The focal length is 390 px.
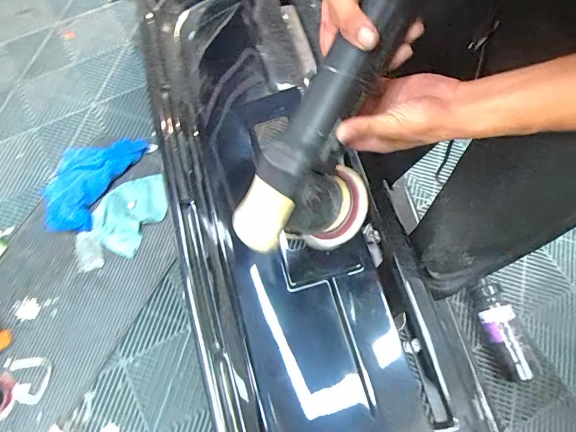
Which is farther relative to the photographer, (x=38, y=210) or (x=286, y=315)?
(x=38, y=210)

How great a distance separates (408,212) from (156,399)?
0.861m

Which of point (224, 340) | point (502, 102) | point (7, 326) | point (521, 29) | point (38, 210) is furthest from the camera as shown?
point (38, 210)

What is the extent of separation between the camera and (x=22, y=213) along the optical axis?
1.044 meters

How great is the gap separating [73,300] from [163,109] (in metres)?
0.613

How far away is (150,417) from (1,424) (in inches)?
13.75

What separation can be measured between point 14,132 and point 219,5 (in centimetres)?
75.3

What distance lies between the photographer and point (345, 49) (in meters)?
0.388

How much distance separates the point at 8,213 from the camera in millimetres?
1043

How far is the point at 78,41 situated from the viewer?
1.262m

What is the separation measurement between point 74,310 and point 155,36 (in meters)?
0.711

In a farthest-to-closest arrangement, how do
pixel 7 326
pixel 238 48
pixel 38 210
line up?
pixel 38 210 > pixel 7 326 > pixel 238 48

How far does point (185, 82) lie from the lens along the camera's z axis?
77.5 cm

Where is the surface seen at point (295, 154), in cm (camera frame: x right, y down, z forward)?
(0.6, -6.3, 40.3)

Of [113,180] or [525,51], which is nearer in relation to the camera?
[525,51]

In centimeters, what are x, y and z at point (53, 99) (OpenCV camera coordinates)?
(-74.2, -36.8, 116.7)

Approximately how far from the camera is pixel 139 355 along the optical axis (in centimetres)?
96.7

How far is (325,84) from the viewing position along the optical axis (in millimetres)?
405

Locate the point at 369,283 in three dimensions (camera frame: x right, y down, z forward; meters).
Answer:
(0.123, 0.105, 0.616)

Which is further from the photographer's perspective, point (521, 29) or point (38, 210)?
point (38, 210)

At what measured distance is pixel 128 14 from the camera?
1320 millimetres

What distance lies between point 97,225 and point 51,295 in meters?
0.218

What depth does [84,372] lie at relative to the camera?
0.935 meters
